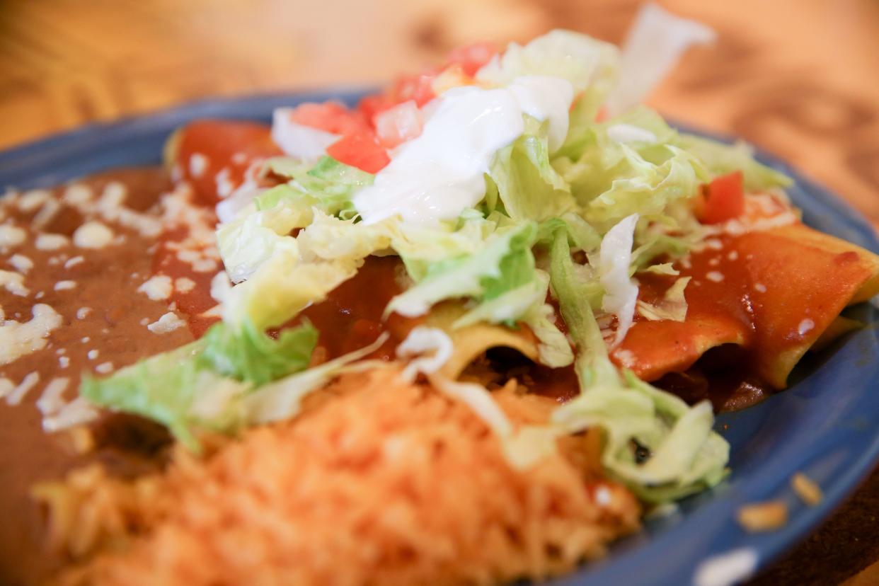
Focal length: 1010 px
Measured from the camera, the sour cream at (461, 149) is 25 centimeters away.
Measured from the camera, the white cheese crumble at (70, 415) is 22 centimeters away.
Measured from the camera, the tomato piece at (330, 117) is 29 centimeters away.
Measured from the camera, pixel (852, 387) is 23 centimeters away.
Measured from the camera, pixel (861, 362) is 24 centimeters away.
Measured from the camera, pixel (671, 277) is 26 centimeters away.
